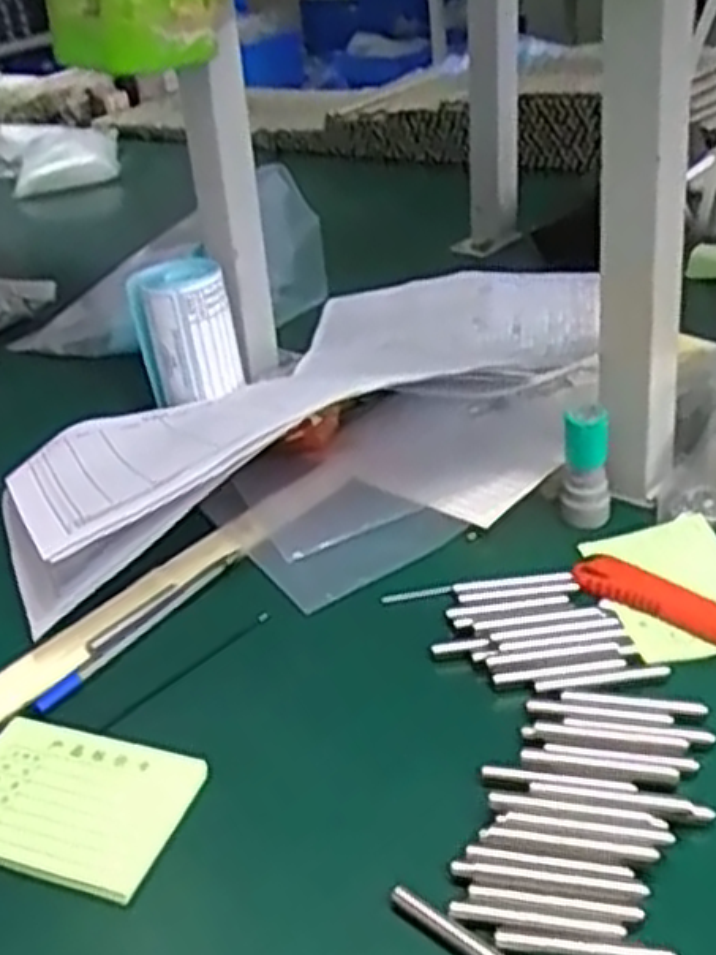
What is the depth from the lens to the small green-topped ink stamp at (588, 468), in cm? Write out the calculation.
Edge pixels: (581, 406), (586, 530)
Physical size across the view ≈ 6.4 cm
Apparent size = √((586 − 581)² + (530 − 406)²) = 124 px
Focal length ≈ 1090 px
Depth = focal length × physical size / apparent size = 1090 × 6.4 / 124 = 56.3 cm
